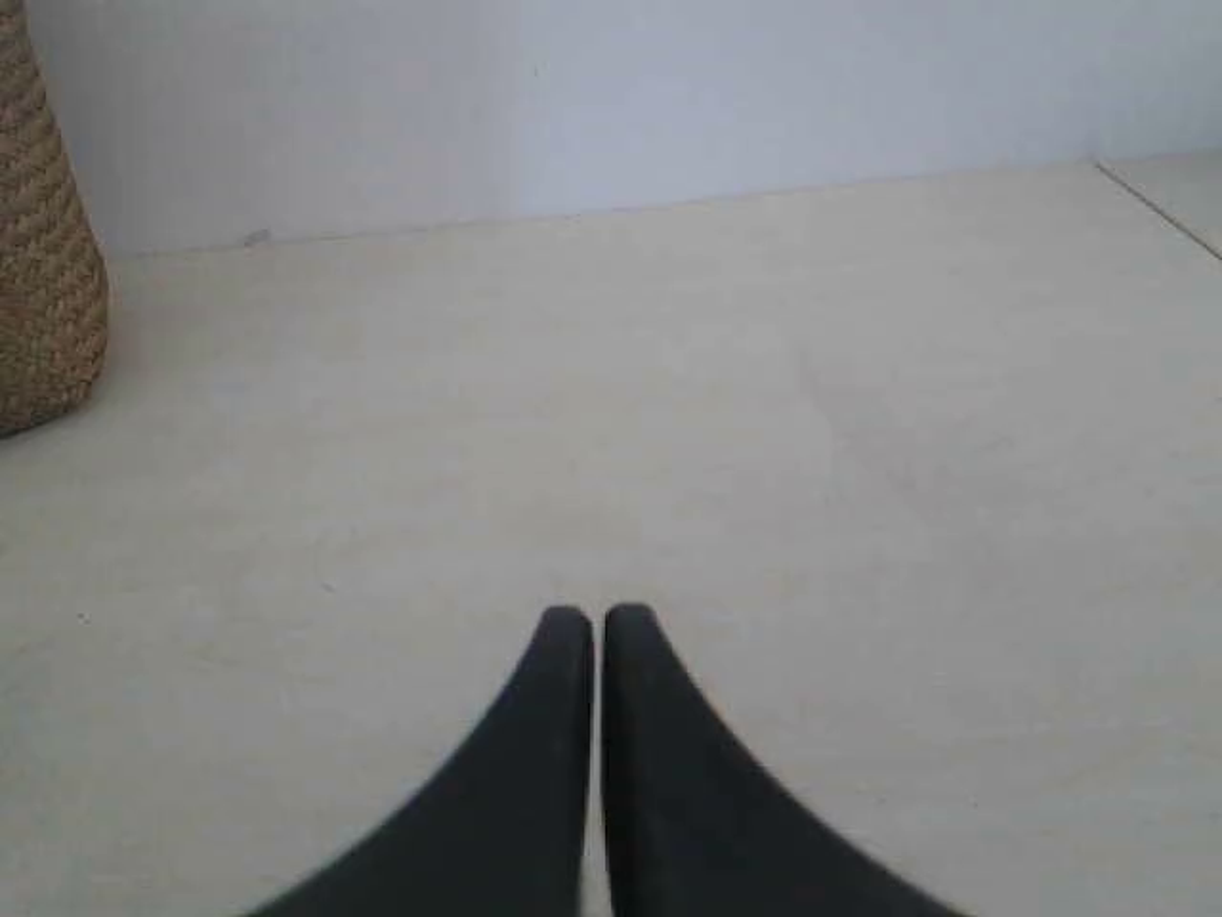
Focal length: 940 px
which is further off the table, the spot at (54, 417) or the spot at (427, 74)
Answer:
the spot at (427, 74)
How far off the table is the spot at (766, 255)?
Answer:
about 0 mm
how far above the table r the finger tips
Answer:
about 171 mm
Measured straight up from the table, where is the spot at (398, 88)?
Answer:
about 98 mm
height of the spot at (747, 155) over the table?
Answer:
about 29 mm
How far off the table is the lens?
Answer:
about 266 mm
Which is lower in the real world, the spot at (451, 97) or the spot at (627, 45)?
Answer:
the spot at (451, 97)
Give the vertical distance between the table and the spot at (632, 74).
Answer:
about 93 mm
